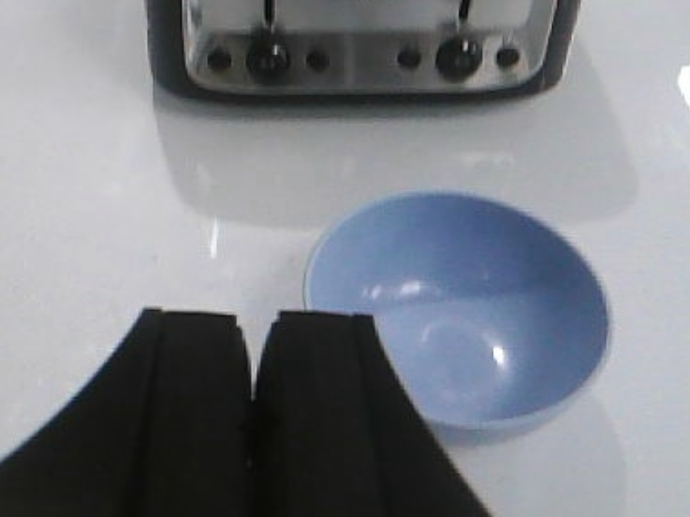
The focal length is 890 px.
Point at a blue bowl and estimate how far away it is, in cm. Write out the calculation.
Position in the image: (488, 310)
Endpoints: (367, 207), (567, 398)
Apparent span = sqrt((567 - 367)^2 + (398 - 207)^2) = 277 px
Real span ≈ 12.6 cm
Distance from the camera = focal length * real span / apparent span = 890 * 12.6 / 277 = 40.5 cm
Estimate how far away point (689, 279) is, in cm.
47.2
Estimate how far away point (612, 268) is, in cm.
47.8
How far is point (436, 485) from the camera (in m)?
0.082
